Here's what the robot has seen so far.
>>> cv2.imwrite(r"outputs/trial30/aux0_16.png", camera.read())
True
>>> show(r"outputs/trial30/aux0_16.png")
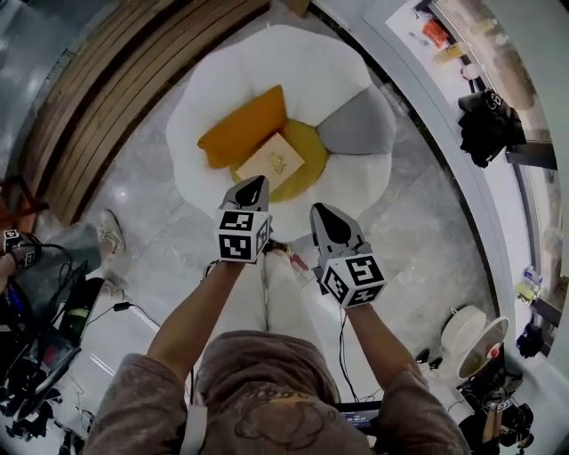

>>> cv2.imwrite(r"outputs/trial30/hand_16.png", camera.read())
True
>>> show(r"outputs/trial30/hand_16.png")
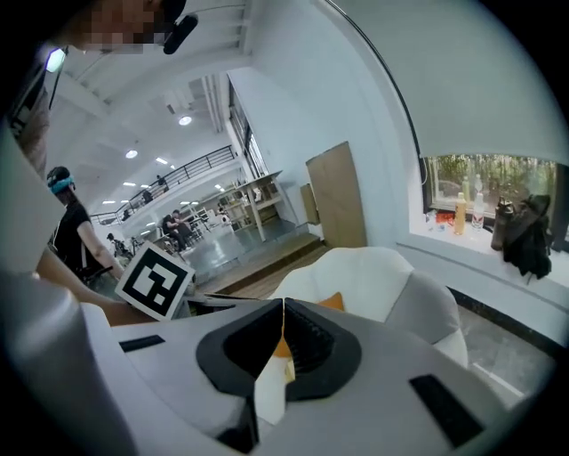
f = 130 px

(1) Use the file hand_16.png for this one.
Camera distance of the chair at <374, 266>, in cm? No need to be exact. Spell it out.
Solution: Fifty centimetres.
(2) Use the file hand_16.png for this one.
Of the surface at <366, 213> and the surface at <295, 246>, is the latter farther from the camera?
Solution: Yes.
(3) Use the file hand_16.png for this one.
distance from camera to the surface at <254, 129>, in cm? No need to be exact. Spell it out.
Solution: Two hundred twenty-three centimetres.
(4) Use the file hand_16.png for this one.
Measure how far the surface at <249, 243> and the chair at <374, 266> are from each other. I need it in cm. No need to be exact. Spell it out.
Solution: One hundred seventy-one centimetres.
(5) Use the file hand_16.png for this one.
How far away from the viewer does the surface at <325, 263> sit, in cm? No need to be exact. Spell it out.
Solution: Sixty-eight centimetres.
